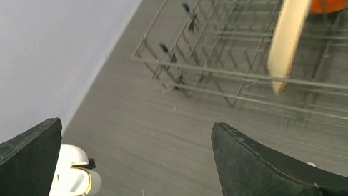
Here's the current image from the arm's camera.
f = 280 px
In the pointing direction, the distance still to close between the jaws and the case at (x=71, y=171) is 10 millimetres.
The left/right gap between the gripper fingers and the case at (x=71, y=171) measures 50 millimetres left.
